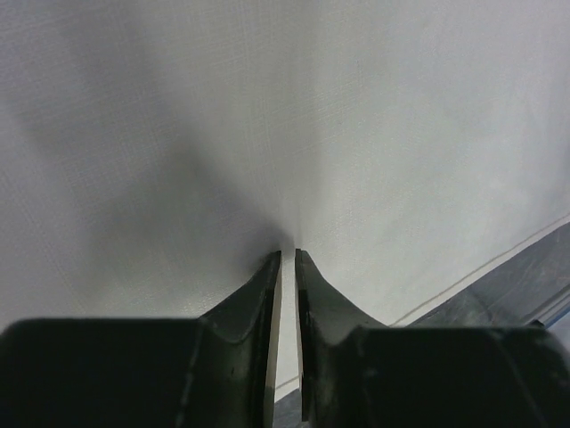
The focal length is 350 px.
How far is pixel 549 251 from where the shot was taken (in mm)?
333

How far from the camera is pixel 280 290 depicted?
0.16m

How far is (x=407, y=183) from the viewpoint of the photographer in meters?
0.17

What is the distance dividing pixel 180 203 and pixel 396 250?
12.9cm

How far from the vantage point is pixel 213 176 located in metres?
0.12

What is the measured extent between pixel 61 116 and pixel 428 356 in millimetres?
97

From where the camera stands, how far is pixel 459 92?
15.7cm

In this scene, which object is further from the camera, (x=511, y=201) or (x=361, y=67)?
(x=511, y=201)

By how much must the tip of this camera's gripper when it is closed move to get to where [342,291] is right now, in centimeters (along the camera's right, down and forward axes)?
(3.0, 2.3, 4.3)

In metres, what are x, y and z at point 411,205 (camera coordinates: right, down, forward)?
(0.064, -0.005, 0.182)

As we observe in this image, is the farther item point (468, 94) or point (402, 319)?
point (402, 319)

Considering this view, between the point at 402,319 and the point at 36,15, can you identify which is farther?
the point at 402,319

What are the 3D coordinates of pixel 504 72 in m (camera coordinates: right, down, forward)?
(0.103, -0.069, 0.166)

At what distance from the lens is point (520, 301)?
0.37 m

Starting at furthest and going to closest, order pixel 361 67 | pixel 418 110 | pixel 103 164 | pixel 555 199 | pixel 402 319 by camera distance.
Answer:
pixel 555 199, pixel 402 319, pixel 418 110, pixel 361 67, pixel 103 164

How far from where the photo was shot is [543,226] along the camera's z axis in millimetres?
293

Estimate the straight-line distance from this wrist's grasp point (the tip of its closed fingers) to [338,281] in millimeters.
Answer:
48

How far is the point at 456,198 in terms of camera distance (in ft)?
0.66

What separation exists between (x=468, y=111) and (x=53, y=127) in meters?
0.17

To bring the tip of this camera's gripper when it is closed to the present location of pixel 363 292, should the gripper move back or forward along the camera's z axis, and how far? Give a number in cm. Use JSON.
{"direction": "forward", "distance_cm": 5.4}

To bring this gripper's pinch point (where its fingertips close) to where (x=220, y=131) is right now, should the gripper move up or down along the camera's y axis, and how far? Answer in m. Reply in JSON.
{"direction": "up", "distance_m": 0.045}

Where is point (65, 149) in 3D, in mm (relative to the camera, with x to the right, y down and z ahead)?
(-60, -18, 92)

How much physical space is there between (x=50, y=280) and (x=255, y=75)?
0.296 ft

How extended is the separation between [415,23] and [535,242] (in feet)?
0.85

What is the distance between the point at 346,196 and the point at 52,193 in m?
0.11

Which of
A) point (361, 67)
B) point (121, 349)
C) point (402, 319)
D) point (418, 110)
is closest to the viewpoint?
point (121, 349)

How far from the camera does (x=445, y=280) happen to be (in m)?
0.25
